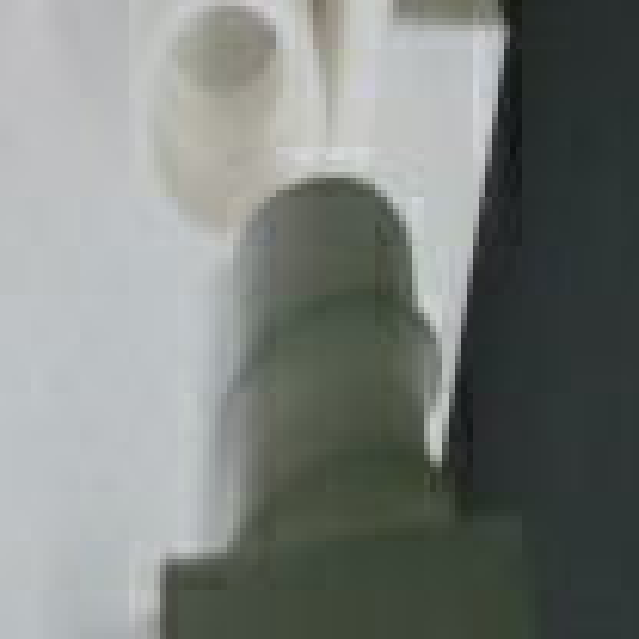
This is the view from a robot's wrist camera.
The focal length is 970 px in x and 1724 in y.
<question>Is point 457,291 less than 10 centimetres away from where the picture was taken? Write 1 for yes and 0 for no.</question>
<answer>0</answer>
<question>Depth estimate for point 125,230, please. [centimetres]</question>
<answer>The camera depth at point 125,230 is 20.0 centimetres.</answer>
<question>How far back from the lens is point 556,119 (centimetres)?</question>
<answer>In this image, the depth of point 556,119 is roughly 20.7 centimetres.</answer>
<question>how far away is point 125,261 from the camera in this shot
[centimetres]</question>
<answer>In this image, the depth of point 125,261 is roughly 20.3 centimetres.</answer>
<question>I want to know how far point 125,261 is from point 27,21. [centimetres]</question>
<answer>Point 125,261 and point 27,21 sit about 3.6 centimetres from each other.</answer>
